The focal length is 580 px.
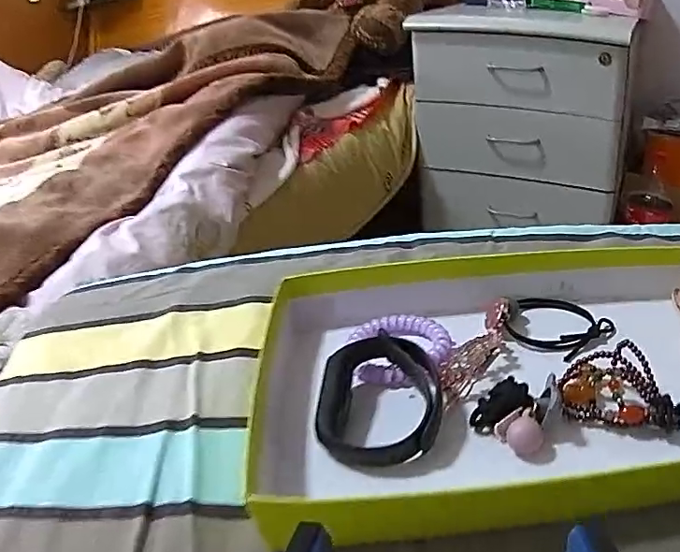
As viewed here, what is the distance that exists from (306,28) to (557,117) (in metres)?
0.555

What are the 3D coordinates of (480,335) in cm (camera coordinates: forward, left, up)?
(29.0, -7.2, -3.0)

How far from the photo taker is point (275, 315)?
29.4cm

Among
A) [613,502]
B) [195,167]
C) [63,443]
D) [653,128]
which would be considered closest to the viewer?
[613,502]

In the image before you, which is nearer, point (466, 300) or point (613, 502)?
point (613, 502)

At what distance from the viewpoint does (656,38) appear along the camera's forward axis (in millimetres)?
1159

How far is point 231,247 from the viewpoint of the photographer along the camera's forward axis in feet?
2.472

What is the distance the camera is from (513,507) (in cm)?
18.8

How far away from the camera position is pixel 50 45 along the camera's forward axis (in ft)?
6.134

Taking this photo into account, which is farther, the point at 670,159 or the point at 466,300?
the point at 670,159

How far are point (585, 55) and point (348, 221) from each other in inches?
19.81

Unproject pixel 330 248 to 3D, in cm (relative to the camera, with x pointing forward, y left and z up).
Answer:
(40.7, 0.7, 2.0)

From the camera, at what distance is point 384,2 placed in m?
1.110

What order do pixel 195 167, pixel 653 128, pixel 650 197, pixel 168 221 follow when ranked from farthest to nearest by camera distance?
pixel 653 128, pixel 650 197, pixel 195 167, pixel 168 221

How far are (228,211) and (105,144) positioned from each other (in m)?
0.427

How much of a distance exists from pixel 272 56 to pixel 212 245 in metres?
0.514

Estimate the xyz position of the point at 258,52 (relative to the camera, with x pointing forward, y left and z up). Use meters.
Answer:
(1.087, 0.174, 0.447)

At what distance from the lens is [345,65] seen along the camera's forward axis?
44.00 inches

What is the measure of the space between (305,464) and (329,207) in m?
0.747

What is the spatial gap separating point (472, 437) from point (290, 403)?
89 millimetres

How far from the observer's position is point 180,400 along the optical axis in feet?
0.959

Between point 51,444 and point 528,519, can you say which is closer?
point 528,519

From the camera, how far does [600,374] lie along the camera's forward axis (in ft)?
0.799
